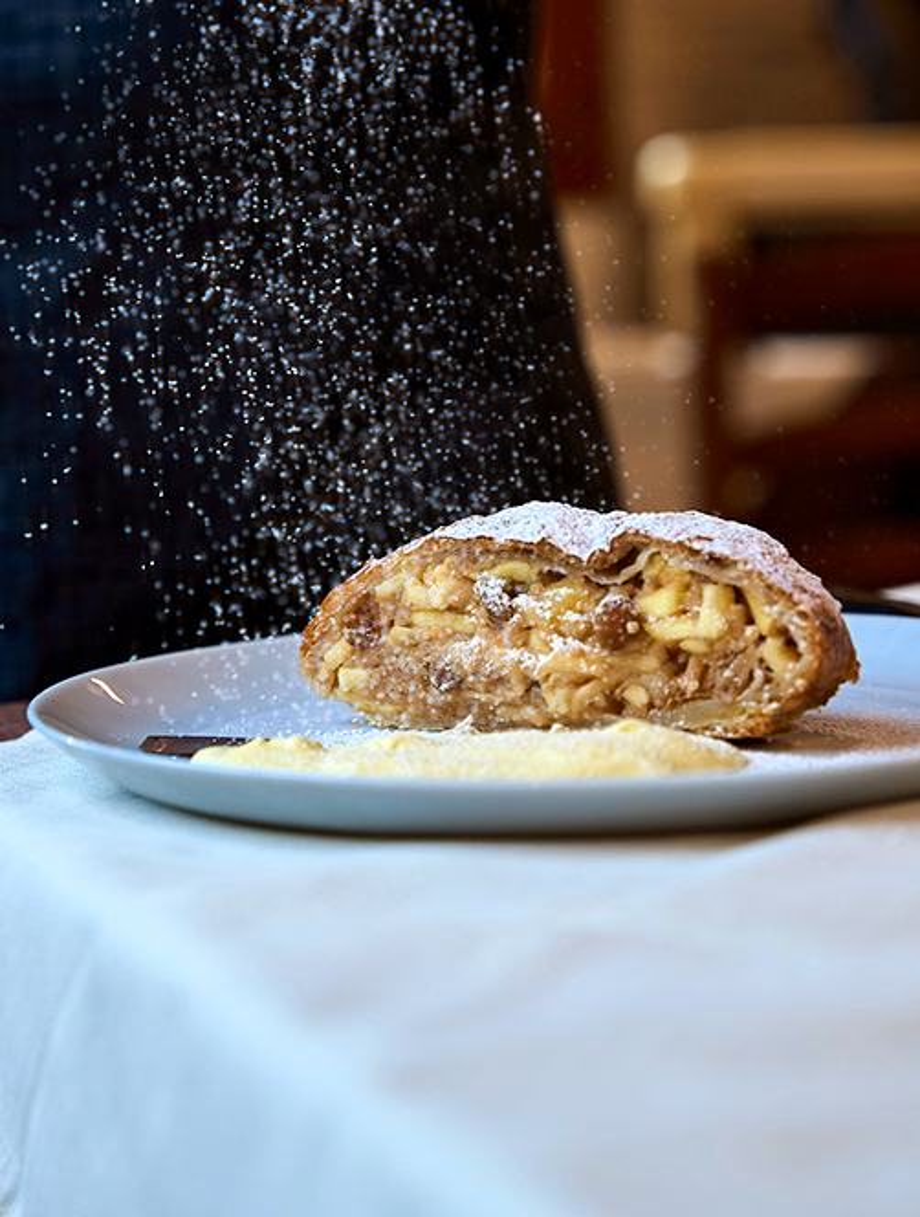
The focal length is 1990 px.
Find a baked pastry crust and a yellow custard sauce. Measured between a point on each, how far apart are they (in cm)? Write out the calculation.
Baked pastry crust: at (581, 624), depth: about 52.0 cm
Yellow custard sauce: at (490, 752), depth: about 42.0 cm
Offset in the image plane: about 3.7 cm
Depth offset = 52.0 - 42.0 = 10.0 cm
Distance = sqrt(offset in the image plane^2 + depth offset^2) = sqrt(3.7^2 + 10.0^2) = 10.7 cm
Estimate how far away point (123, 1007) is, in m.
0.346
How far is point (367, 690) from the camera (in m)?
0.552
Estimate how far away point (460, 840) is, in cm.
39.1
